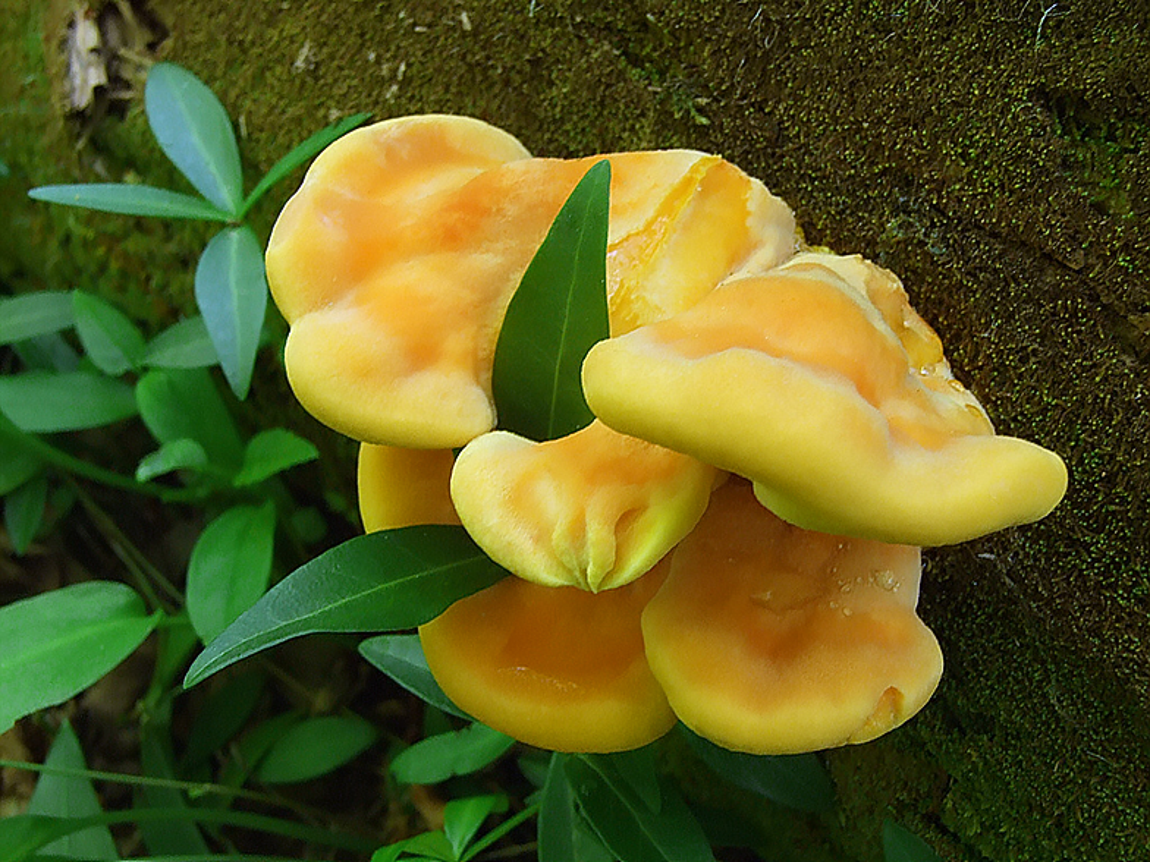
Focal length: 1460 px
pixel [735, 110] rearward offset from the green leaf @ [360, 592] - 5.7 centimeters
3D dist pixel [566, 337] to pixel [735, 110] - 8.1 centimeters
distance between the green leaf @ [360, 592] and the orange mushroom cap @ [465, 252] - 5.9 centimeters
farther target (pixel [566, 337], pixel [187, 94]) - pixel [187, 94]
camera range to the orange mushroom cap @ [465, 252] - 24.5 centimeters
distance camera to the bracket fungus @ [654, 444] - 21.5 centimeters
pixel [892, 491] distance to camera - 18.9 centimeters
